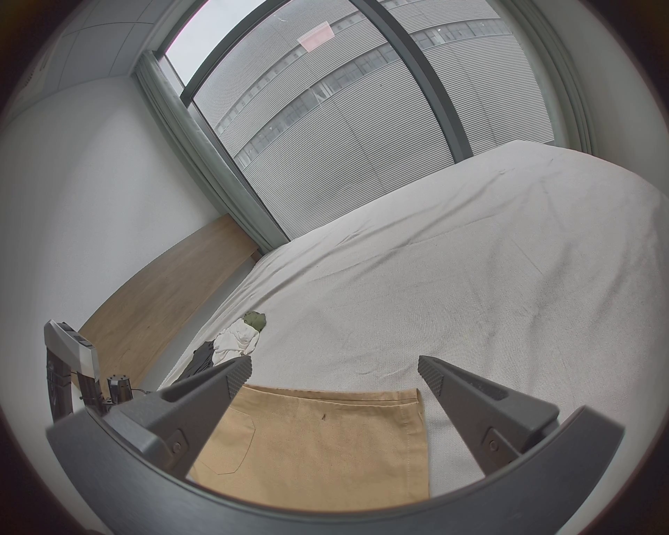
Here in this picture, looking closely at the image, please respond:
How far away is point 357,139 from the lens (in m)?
0.955

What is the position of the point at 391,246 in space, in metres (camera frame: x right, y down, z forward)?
(0.155, -0.061, 0.470)

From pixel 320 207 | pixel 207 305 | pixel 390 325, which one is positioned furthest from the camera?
pixel 320 207

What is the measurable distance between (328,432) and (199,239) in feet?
4.316

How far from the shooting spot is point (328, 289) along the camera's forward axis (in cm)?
48.0

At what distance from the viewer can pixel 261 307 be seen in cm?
63.8

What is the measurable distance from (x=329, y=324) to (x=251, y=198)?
120.8cm

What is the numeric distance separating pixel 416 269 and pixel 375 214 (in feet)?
1.606

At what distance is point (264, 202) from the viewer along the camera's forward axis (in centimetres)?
132.3

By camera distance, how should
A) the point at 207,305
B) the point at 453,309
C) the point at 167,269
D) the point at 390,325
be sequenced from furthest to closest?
1. the point at 207,305
2. the point at 167,269
3. the point at 390,325
4. the point at 453,309

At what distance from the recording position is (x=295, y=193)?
4.035 feet

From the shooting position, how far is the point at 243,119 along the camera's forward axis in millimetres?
978

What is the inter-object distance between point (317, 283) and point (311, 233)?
68.1 cm

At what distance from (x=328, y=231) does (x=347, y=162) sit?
0.498m

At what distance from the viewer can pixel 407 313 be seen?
0.279m

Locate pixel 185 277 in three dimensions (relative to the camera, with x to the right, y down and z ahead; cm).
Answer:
(-88.5, 4.8, 89.6)

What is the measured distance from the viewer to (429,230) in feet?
1.402

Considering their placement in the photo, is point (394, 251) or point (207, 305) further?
point (207, 305)

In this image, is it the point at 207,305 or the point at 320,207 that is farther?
the point at 320,207

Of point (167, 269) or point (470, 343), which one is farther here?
point (167, 269)

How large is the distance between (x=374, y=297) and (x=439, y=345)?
0.545ft

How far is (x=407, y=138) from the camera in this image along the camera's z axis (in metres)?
0.885

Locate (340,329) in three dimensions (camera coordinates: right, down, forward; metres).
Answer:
(0.013, 0.116, 0.337)
